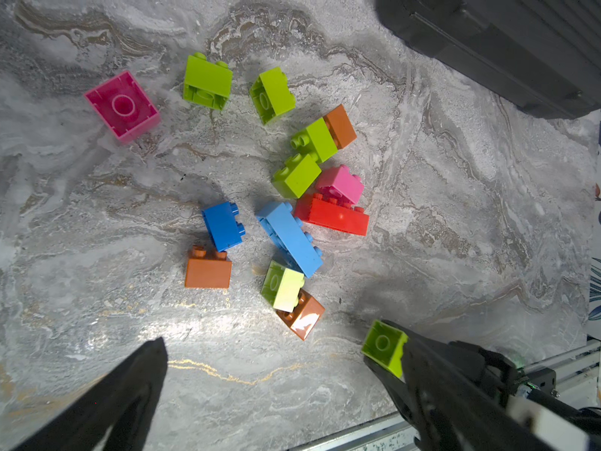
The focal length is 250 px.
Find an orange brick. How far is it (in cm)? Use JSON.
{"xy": [210, 265], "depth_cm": 18.4}
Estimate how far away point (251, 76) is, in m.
0.22
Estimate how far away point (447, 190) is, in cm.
32.6
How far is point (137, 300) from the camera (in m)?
0.20
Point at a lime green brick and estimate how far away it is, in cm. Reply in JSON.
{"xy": [207, 79], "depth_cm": 18.0}
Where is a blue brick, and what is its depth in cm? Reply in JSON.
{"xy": [227, 232], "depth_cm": 18.9}
